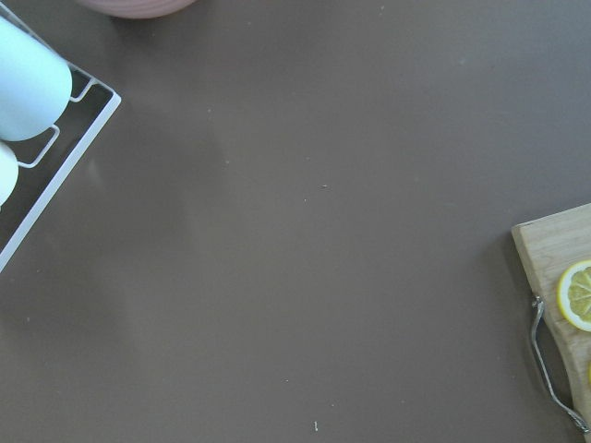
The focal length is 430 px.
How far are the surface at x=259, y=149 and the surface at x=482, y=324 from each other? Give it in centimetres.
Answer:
Looks like 25.0 cm.
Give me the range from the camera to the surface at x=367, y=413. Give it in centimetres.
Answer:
Depth: 36.3 cm.
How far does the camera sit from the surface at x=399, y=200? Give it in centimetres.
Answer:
It's roughly 38.6 cm from the lens.
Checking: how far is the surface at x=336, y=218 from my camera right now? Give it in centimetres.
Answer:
Roughly 38.5 cm from the viewpoint.
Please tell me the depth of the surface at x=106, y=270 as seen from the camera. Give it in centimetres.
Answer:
Maybe 38.0 cm.
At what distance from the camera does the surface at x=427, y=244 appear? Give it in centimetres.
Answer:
Close to 38.1 cm.
